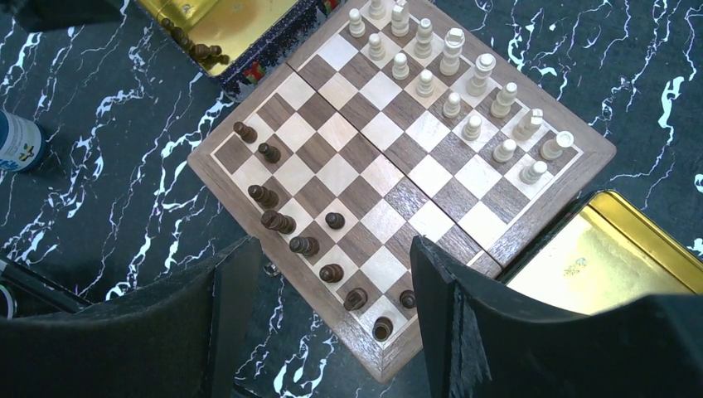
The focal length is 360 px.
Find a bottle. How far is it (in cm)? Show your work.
Position in the image: (22, 140)
Edge pixels: (23, 118), (23, 171)
Size in the image = 171 − 118 = 53 px
True size ≈ 6.0 cm
Distance from the camera = focal length × true size ÷ size in the image = 360 × 6.0 ÷ 53 = 40.8 cm
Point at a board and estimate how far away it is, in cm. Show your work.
Position in the image: (379, 163)
Edge pixels: (293, 55), (501, 269)
Size in the image = √((501 − 293)² + (269 − 55)²) = 298 px
True size ≈ 28.3 cm
Distance from the camera = focal length × true size ÷ size in the image = 360 × 28.3 ÷ 298 = 34.2 cm
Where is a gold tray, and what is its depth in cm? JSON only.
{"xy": [611, 260], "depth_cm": 30.9}
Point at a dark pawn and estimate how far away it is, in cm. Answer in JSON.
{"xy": [264, 196], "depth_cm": 31.7}
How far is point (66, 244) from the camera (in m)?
0.400
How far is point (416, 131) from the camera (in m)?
0.332
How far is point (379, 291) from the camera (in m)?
0.313
